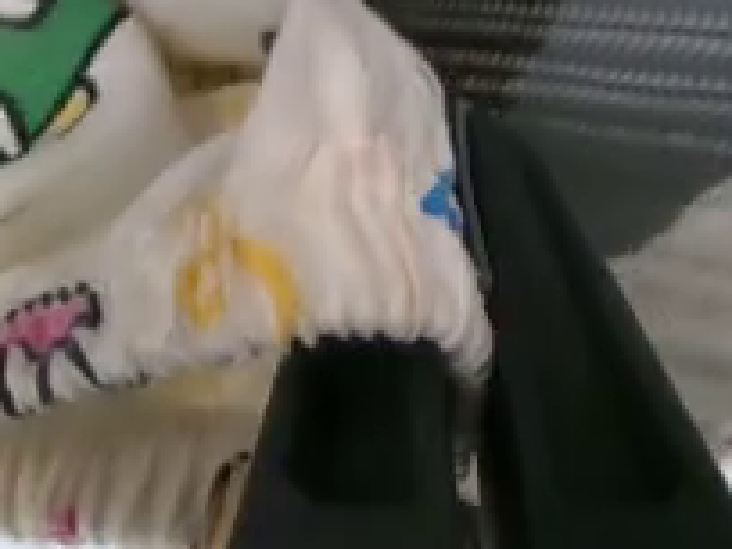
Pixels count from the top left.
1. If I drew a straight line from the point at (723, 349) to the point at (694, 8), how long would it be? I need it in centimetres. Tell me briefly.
roughly 24.6 cm
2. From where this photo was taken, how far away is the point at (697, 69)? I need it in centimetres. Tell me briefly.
51.7 cm from the camera.
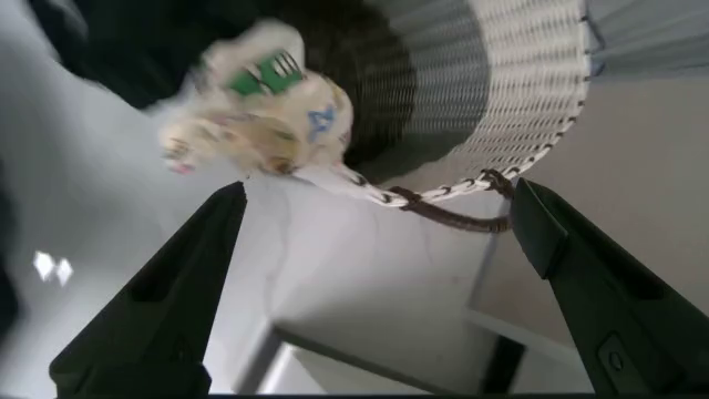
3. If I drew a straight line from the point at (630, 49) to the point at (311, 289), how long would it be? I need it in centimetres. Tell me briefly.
roughly 135.7 cm
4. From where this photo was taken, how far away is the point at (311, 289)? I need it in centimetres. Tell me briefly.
76.4 cm from the camera.
